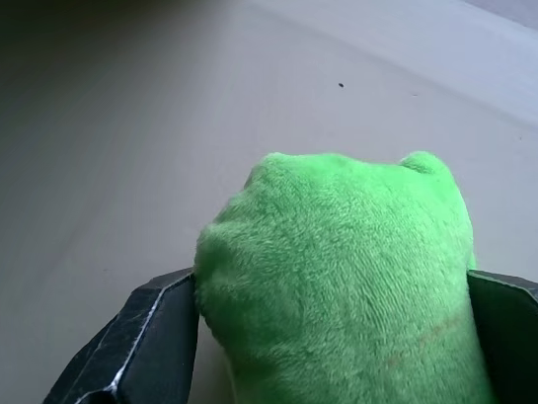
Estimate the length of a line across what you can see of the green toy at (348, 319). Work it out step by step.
True size ≈ 5.6 cm
Endpoints: (223, 349), (468, 292)
Apparent size = √((468 - 223)² + (349 - 292)²) = 252 px
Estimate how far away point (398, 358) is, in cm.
7.5
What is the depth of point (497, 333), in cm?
8.2
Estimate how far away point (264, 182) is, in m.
0.09
